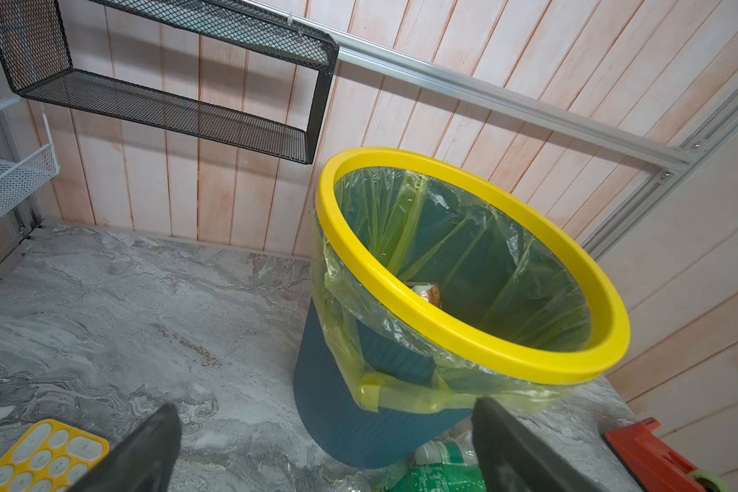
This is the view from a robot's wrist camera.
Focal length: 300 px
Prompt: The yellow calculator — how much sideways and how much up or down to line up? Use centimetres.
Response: left: 27.8 and down: 22.8

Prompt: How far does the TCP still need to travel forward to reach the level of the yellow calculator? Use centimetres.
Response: 12.8

